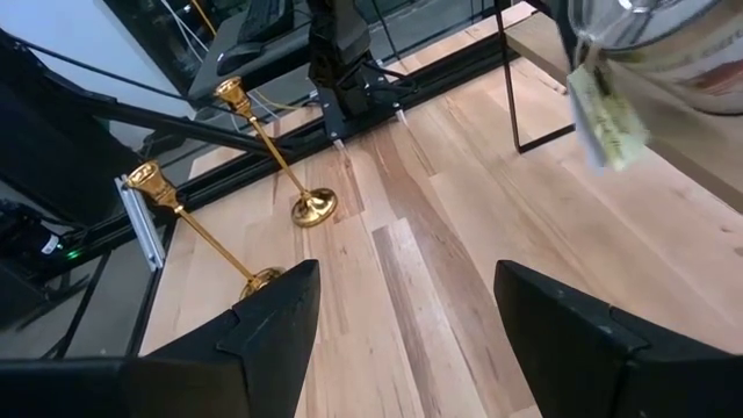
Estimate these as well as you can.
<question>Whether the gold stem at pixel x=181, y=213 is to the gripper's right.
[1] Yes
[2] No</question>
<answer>2</answer>
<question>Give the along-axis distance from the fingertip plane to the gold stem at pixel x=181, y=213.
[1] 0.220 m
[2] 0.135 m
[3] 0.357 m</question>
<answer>1</answer>
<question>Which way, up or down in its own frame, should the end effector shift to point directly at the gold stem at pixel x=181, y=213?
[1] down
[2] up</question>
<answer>1</answer>
